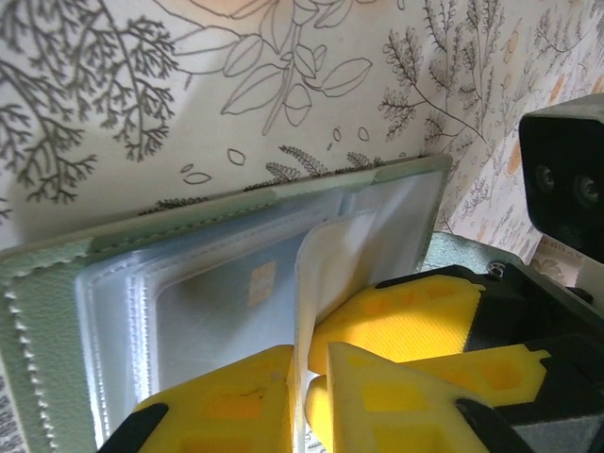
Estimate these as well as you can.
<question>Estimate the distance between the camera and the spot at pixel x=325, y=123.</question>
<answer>Approx. 0.099 m.</answer>
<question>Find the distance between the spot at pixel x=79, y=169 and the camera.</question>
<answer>Approx. 0.060 m.</answer>
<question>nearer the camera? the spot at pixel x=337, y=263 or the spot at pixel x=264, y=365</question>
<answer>The spot at pixel x=264, y=365.</answer>
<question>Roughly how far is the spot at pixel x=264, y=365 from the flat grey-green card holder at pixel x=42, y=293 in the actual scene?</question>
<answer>Approx. 0.043 m.</answer>
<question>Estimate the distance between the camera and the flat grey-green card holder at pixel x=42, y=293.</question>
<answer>Approx. 0.059 m.</answer>
